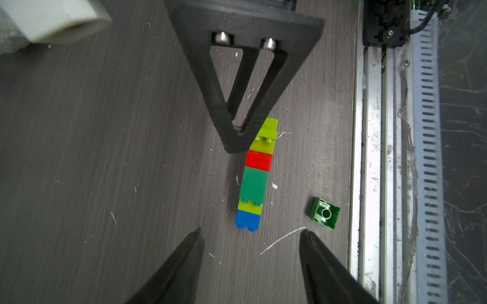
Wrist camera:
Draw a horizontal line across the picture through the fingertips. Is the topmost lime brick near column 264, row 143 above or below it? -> Above
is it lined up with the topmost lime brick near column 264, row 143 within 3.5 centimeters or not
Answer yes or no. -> Yes
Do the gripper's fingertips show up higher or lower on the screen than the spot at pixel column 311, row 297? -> Higher
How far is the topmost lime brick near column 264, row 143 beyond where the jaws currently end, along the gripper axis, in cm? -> 13.3 centimeters
